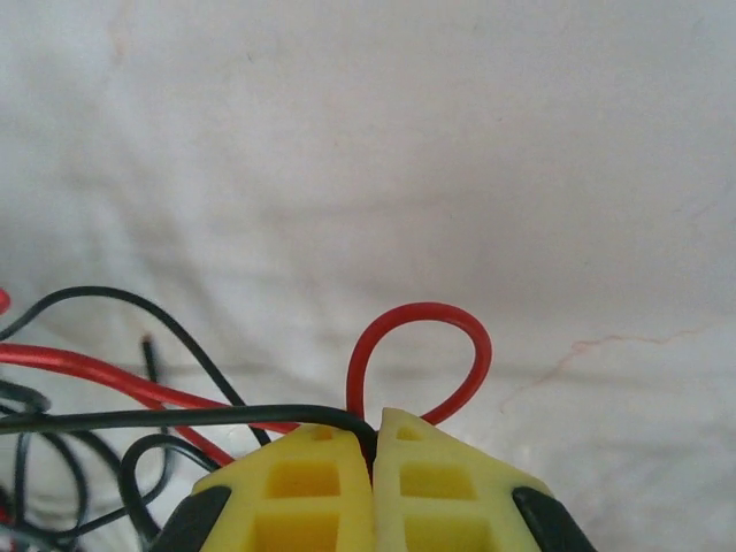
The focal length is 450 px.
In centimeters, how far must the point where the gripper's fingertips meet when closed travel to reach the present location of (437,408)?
4.4

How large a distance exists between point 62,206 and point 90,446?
0.285 ft

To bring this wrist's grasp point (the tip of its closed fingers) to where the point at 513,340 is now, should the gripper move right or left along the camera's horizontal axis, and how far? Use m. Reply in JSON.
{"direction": "right", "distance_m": 0.041}

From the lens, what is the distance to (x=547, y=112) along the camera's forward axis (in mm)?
119

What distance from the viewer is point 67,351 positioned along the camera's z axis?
0.523ft

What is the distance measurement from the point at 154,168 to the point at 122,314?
51mm

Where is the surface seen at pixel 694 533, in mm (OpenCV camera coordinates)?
(96, 75, 131)

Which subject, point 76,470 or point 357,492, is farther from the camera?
point 76,470

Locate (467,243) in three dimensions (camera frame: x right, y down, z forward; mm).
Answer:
(29, -9, 129)

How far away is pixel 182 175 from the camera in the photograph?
141 mm

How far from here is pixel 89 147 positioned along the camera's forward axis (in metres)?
0.145

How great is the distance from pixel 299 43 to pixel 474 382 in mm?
110

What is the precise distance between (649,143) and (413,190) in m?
0.062

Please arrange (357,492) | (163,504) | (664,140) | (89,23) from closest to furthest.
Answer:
(357,492) < (664,140) < (89,23) < (163,504)

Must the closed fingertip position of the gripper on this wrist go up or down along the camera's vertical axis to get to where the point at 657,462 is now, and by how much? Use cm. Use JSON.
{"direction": "down", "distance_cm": 2.0}

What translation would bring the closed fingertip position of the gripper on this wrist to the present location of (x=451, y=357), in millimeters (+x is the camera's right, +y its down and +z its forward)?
(24, -9, 41)

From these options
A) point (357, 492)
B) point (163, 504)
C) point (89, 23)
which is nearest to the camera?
point (357, 492)

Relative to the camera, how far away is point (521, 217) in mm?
125

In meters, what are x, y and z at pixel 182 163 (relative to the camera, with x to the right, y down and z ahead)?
(-0.057, -0.035, 0.140)

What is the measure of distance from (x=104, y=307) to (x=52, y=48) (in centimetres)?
8.4

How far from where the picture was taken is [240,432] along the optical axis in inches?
5.99

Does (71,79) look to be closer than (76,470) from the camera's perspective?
Yes

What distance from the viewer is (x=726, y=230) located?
116mm

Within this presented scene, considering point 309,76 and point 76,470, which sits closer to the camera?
point 309,76

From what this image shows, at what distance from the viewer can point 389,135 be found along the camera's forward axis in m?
0.127

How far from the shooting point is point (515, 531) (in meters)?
0.054

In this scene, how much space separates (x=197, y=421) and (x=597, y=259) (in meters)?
0.107
